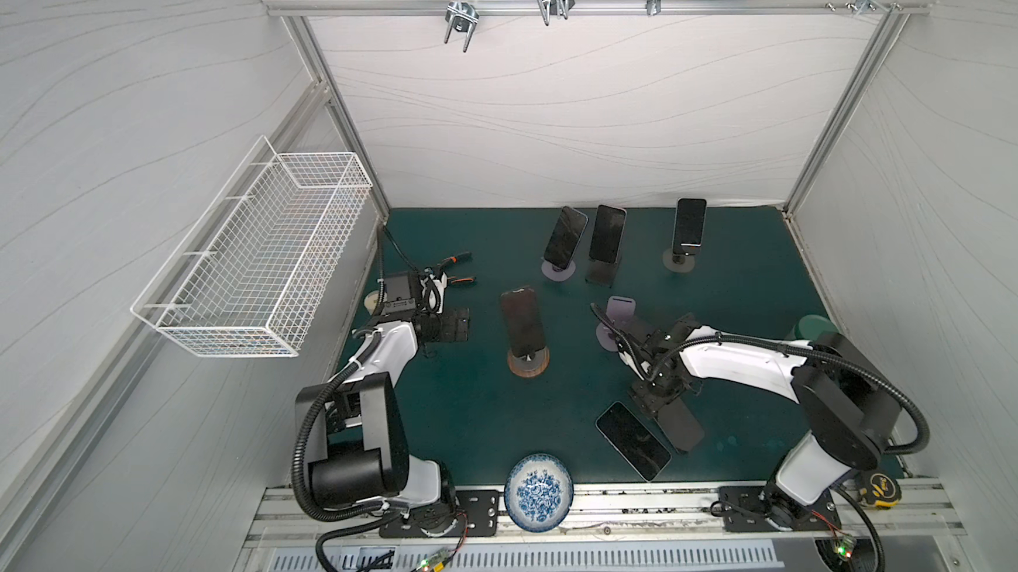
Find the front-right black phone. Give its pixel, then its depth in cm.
(615, 421), 84.9 cm
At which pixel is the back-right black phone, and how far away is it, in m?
(688, 226), 1.020 m
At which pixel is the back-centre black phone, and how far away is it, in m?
(606, 238), 1.040 m
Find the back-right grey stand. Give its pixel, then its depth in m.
(676, 262), 1.129 m
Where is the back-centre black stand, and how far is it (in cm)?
(601, 273), 111.1 cm
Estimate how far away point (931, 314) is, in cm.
79.5
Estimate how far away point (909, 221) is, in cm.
85.3
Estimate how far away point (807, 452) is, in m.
0.56
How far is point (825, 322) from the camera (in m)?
0.88
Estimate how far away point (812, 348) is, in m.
0.51
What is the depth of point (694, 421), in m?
0.84
